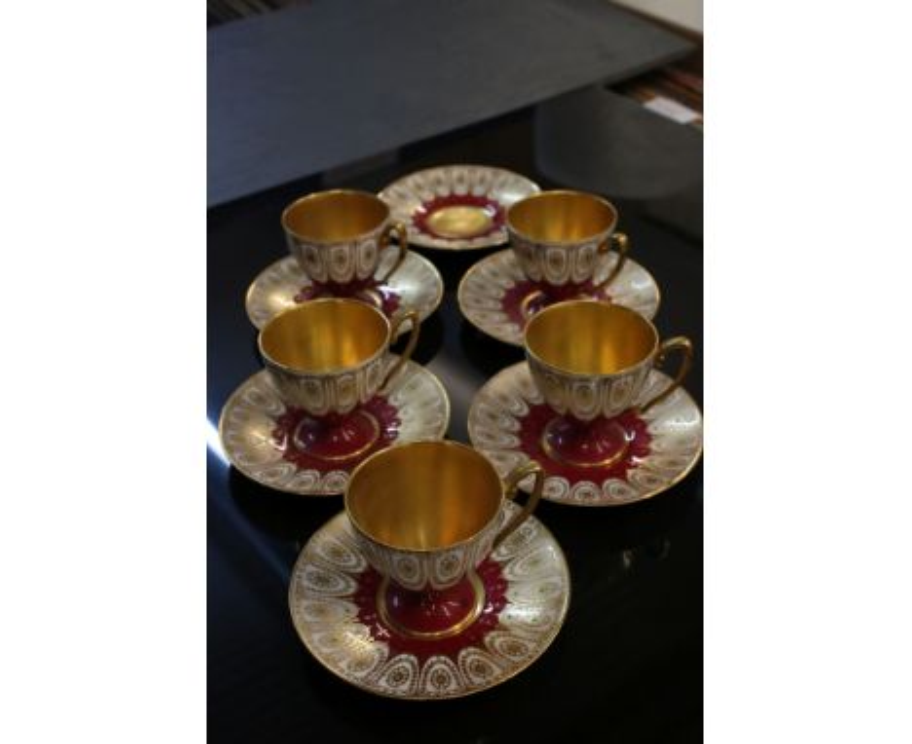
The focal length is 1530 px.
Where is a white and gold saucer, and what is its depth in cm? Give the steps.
Location: (429, 661)
Endpoints: (293, 620), (566, 612)
Size in the image = sqrt((566 - 293)^2 + (620 - 612)^2) = 273 px
Physical size ≈ 11.0 cm
Depth = focal length * physical size / size in the image = 1530 * 11.0 / 273 = 61.6 cm
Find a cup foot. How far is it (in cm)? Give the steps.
Location: (431, 608)
Endpoints: (379, 612), (484, 604)
Size in the image = sqrt((484 - 379)^2 + (612 - 604)^2) = 105 px
Physical size ≈ 4.2 cm
Depth = focal length * physical size / size in the image = 1530 * 4.2 / 105 = 61.2 cm
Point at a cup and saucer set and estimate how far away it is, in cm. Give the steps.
Location: (386, 419)
Endpoints: (398, 696), (499, 170)
Size in the image = sqrt((499 - 398)^2 + (696 - 170)^2) = 536 px
Physical size ≈ 24.5 cm
Depth = focal length * physical size / size in the image = 1530 * 24.5 / 536 = 69.9 cm
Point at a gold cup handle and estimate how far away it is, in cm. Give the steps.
Location: (511, 495)
Endpoints: (495, 548), (534, 462)
Size in the image = sqrt((534 - 495)^2 + (548 - 462)^2) = 94 px
Physical size ≈ 3.8 cm
Depth = focal length * physical size / size in the image = 1530 * 3.8 / 94 = 61.9 cm
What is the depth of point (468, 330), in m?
0.793
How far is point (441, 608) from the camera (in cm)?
61.4
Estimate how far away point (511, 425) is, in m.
0.713
